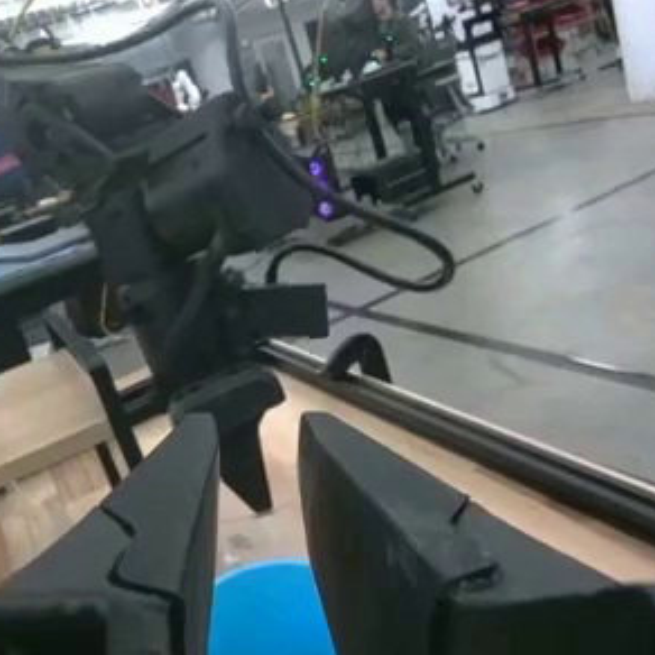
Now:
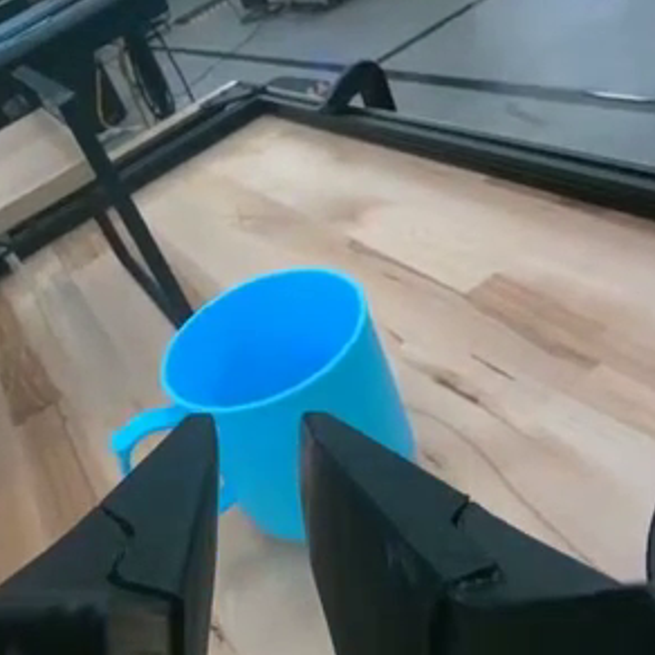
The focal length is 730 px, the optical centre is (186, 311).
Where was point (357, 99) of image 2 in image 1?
[355, 367]
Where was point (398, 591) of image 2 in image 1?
on the gripper
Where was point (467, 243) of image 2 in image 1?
hidden
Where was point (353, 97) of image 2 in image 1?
[351, 365]
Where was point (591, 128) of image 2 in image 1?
[570, 392]
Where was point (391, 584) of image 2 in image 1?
on the gripper
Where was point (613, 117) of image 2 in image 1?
[591, 384]
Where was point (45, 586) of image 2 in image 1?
on the gripper
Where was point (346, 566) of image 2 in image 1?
on the gripper
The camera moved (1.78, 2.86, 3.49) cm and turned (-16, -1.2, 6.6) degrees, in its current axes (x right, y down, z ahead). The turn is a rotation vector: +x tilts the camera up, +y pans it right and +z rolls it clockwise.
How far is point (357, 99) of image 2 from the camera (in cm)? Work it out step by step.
Same point in image 1: (355, 367)
Lens distortion: small
Corrected for the turn = (355, 367) rotated by (16, 1.2, -6.6) degrees = (369, 140)
Shift in y = 140 - 99 = 41 px
Pixels from centre = 140 - 311 = -171 px
Depth = (focal length × move down - pixels from centre × move ahead) / shift = (730 × 2.86 - (-171) × 3.49) / 41 = (2087.8 - (-596.79)) / 41 = 2684.59 / 41 = 65.5 cm
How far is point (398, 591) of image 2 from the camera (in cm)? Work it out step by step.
Same point in image 1: it moves with the camera, so can't triangulate
Depth by eye ≈ 7.2 cm
